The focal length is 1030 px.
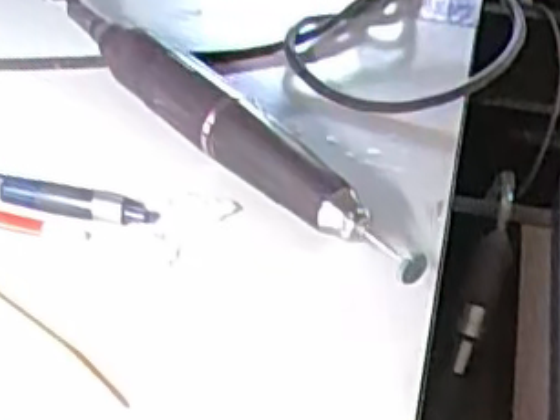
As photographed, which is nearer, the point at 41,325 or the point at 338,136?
the point at 41,325

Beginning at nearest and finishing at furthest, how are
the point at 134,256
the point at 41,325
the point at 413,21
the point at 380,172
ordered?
the point at 41,325 → the point at 134,256 → the point at 380,172 → the point at 413,21

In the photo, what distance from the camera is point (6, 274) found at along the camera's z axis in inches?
13.64

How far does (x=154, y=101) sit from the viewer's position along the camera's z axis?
422 mm

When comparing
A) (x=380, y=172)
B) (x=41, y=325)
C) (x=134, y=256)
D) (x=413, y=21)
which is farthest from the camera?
(x=413, y=21)

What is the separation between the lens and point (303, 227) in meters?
0.360

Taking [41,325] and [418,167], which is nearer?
[41,325]

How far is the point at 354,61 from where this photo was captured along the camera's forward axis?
1.570 ft

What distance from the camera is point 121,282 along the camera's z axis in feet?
1.154

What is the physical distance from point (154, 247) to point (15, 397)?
8.1 centimetres

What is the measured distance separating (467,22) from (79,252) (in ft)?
0.851

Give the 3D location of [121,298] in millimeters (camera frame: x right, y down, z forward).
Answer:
(-54, 30, 346)

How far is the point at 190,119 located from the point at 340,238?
9.1 centimetres

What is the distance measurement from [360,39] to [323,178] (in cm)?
16.5

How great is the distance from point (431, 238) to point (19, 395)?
15.3 centimetres

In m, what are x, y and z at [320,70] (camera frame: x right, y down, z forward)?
(0.018, -0.064, 0.477)

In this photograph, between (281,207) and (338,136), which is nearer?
(281,207)

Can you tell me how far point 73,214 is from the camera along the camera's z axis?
0.370 meters

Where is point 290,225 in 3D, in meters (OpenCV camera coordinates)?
(0.004, 0.006, 0.365)

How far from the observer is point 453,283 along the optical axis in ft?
1.728

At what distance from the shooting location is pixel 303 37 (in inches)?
19.20

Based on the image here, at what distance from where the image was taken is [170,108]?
41.2 centimetres
